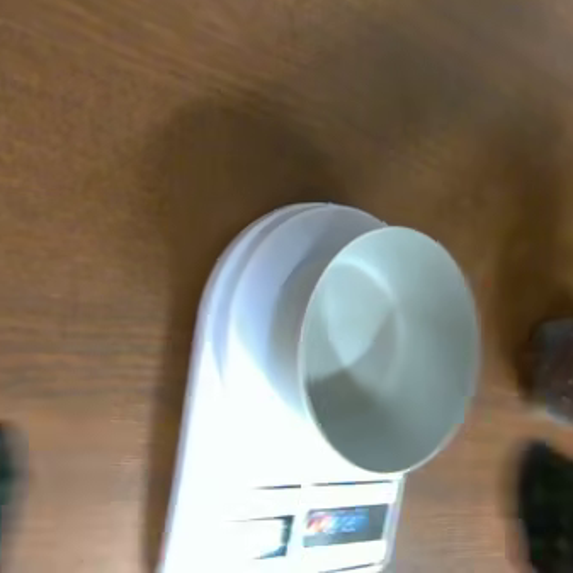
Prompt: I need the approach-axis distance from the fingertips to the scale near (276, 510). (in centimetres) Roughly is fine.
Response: 14 centimetres in the pointing direction.

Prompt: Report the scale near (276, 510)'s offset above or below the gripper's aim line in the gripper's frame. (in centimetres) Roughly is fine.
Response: The gripper should go 18 centimetres down.

